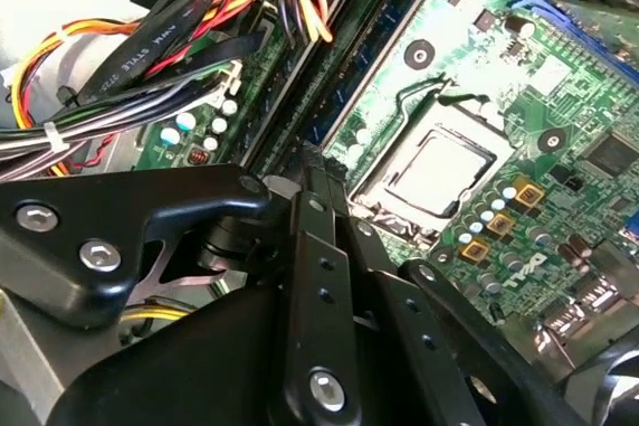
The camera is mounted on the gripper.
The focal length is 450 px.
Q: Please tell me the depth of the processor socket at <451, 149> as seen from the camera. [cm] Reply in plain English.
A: The range from the camera to the processor socket at <451, 149> is 18.8 centimeters.
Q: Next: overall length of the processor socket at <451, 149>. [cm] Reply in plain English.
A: The object referred to as the processor socket at <451, 149> is roughly 6.9 centimeters long.
